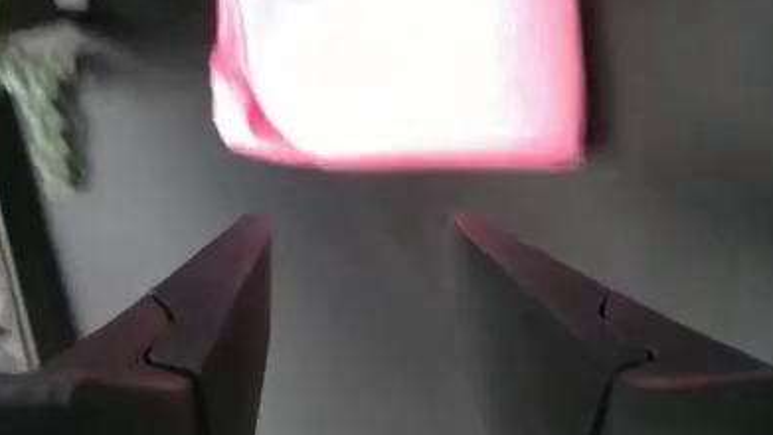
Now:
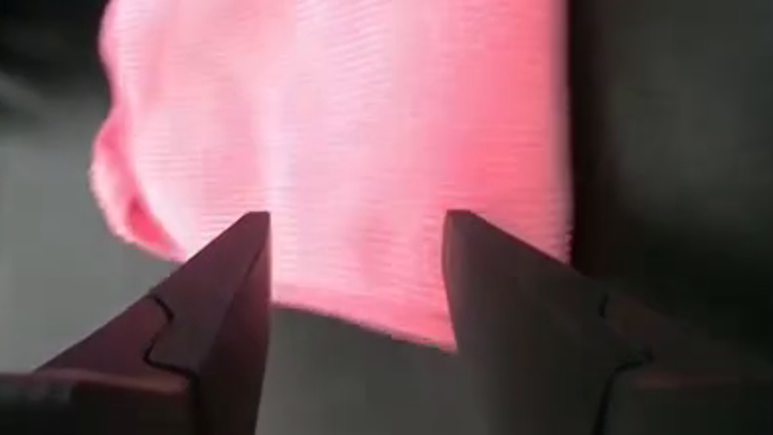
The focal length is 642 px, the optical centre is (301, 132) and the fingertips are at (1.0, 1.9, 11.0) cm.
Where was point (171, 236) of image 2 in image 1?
[284, 136]
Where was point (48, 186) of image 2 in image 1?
[147, 131]
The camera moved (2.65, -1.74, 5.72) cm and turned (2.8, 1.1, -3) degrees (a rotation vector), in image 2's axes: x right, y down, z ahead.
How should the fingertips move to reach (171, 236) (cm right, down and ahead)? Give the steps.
In image 1: (284, 136)
Lens distortion: small
Corrected for the turn = (284, 136) rotated by (-2.8, -1.1, 3) degrees = (271, 166)
Parallax in x = 271 - 171 = 100 px
Pixels from centre = 271 - 301 = -30 px
Depth = (focal length * move right - pixels from centre * move ahead) / parallax = (642 * 2.65 - (-30) * 5.72) / 100 = (1701.3 - (-171.6)) / 100 = 1872.9 / 100 = 18.7 cm
Right of the camera = (x - centre x) * depth / focal length = (171 - 301) * 18.7 / 642 = -3.8 cm
Down from the camera = (y - centre y) * depth / focal length = (236 - 132) * 18.7 / 642 = 3.0 cm
From the fingertips = (right, down, depth) - fingertips = (-3.8, 3.0, 18.7) - (1.0, 1.9, 11.0) = (-4.8, 1.1, 7.7) cm
If I closed now, would that point be between the fingertips? no
